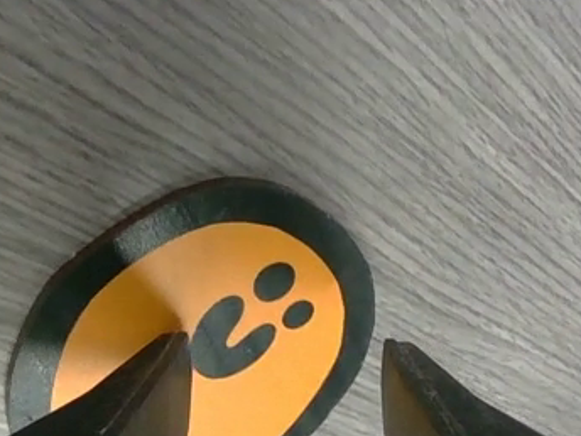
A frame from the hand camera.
I need to know which of the black-and-orange coaster at column 222, row 261 and the surface at column 575, row 354 is farther from the camera.

surface at column 575, row 354

Give the depth of the surface at column 215, row 215 relative to the camera. (Unit: centimeters)

13.8

How far from the black-and-orange coaster at column 222, row 261 is the surface at column 237, row 359 in centimeters?

2.7

Tell me the distance from the camera to the surface at column 571, row 230. (Unit: centimeters)

19.2

